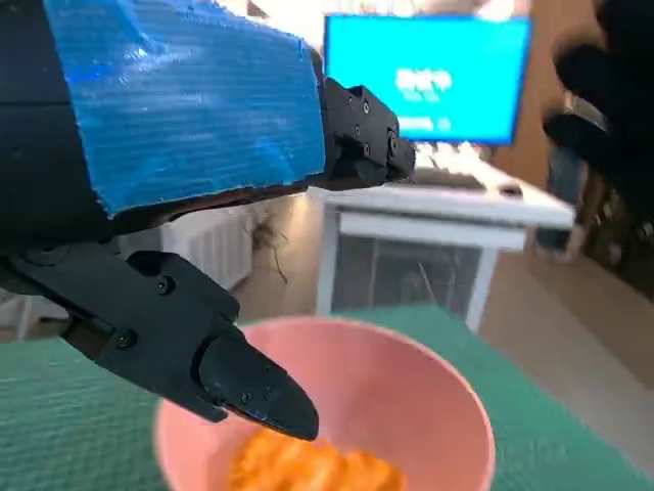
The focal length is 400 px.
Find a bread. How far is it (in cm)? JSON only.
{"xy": [307, 469], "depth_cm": 23.3}
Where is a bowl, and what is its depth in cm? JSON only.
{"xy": [428, 399], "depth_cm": 27.7}
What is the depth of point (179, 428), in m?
0.227
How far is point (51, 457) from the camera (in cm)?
29.9
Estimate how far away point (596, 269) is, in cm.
289.9
